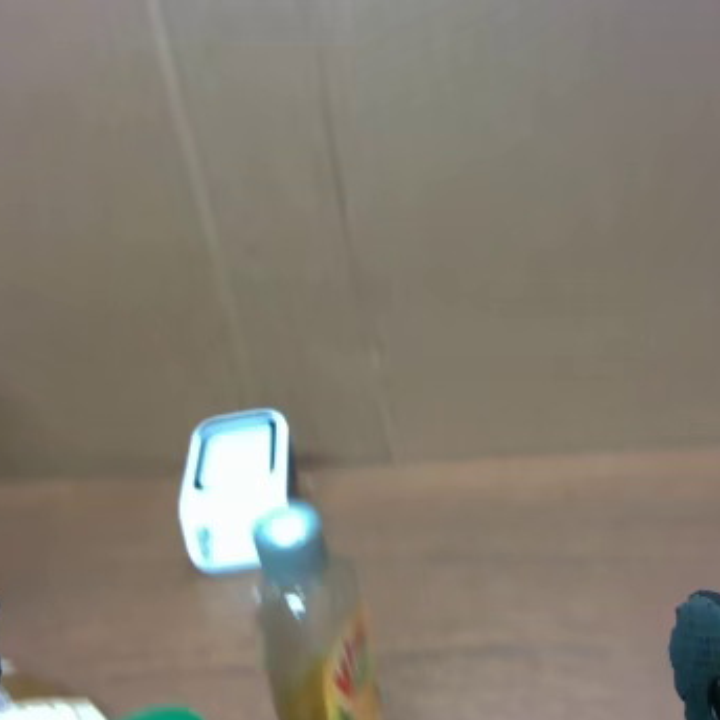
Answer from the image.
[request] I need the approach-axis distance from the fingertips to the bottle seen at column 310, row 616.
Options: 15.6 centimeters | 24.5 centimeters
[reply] 15.6 centimeters
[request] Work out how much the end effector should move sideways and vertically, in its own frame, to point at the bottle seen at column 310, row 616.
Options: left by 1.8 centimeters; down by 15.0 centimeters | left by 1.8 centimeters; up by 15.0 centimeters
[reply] left by 1.8 centimeters; down by 15.0 centimeters
